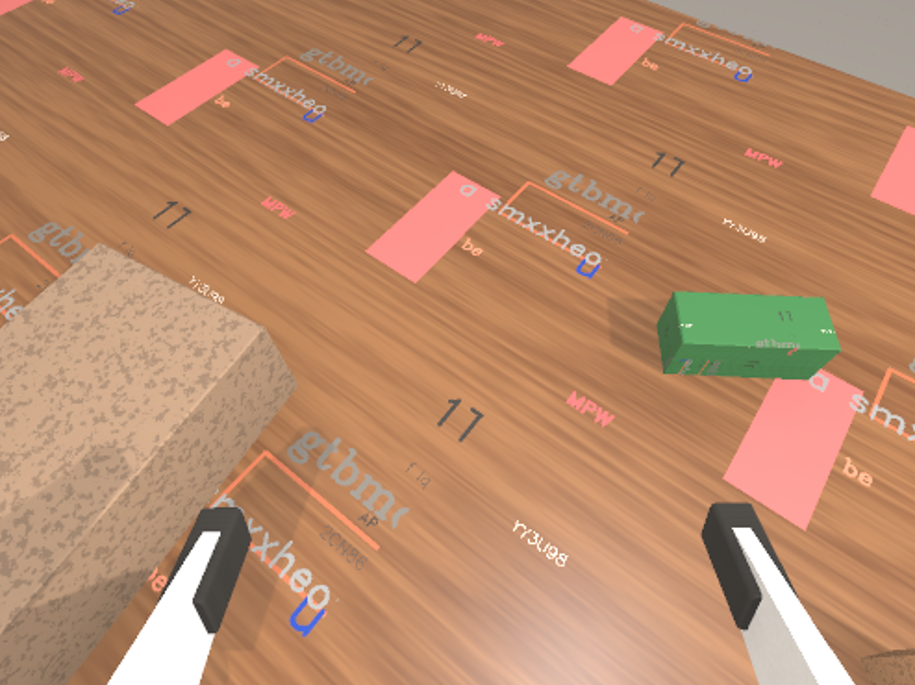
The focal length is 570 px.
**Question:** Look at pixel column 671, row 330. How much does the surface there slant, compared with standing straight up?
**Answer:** 1°

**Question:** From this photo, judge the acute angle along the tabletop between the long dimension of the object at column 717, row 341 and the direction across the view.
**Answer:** 4°

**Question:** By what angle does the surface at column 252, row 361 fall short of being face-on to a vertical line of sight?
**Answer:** 90°

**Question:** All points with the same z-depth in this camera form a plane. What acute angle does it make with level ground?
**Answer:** 30°

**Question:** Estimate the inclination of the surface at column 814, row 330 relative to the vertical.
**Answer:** 90°

